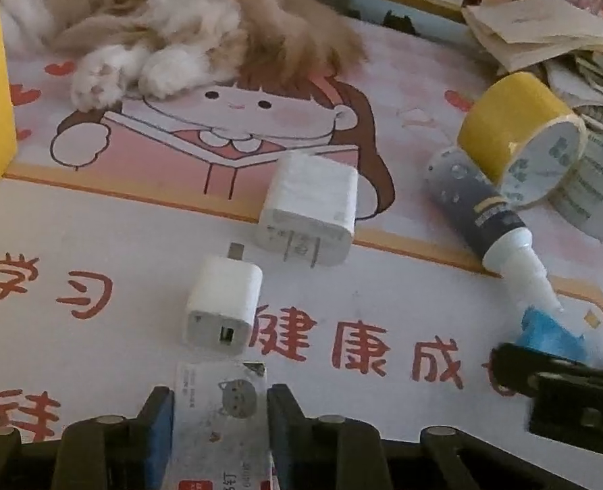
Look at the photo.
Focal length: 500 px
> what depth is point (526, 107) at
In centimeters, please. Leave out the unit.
26.7
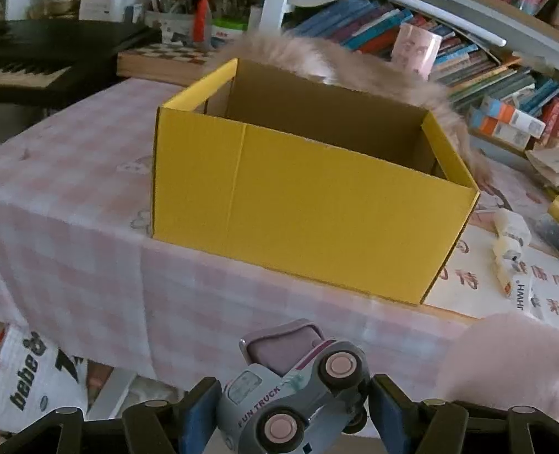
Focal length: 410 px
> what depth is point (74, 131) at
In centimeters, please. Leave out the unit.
48.4
